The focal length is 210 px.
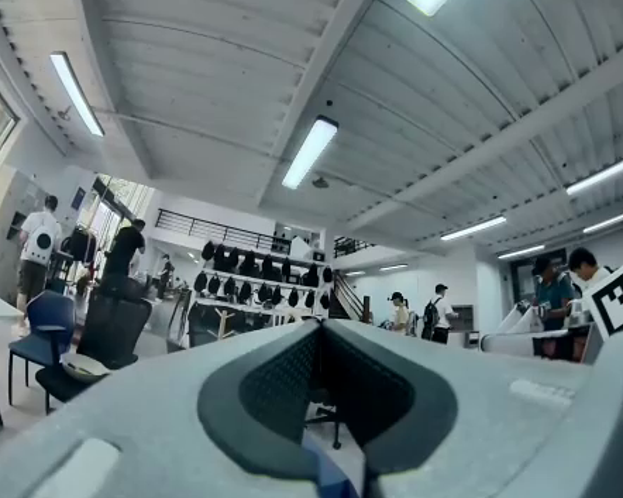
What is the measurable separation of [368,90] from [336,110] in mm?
362

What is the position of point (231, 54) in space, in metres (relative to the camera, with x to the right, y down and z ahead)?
(-0.658, -1.500, 1.215)

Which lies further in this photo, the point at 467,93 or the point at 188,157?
the point at 188,157

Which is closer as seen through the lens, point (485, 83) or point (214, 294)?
point (485, 83)

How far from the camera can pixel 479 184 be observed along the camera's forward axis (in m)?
2.453

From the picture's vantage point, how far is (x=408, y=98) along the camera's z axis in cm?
145.5

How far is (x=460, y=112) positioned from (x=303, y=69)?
1.480 meters

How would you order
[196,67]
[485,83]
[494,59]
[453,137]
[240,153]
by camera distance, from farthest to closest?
[240,153]
[453,137]
[196,67]
[485,83]
[494,59]

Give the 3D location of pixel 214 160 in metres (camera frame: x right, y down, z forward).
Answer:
(-1.370, -1.209, 2.688)

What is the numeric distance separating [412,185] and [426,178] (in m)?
0.260

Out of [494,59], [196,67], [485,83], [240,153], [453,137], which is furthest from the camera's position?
[240,153]

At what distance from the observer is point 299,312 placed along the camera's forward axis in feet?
10.593

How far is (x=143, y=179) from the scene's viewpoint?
9.845 ft

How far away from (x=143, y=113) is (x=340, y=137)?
236.2 centimetres

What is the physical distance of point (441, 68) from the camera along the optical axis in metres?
1.114

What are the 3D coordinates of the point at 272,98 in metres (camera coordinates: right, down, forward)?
(-0.372, -1.359, 1.636)

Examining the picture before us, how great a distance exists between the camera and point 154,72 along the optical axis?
4.356 ft

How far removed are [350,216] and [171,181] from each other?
3326 millimetres

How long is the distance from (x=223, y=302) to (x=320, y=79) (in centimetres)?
286.0

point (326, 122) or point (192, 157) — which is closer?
point (326, 122)

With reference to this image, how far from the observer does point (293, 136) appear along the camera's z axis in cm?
212.1

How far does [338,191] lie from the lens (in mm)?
3183

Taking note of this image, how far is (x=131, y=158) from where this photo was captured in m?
2.529
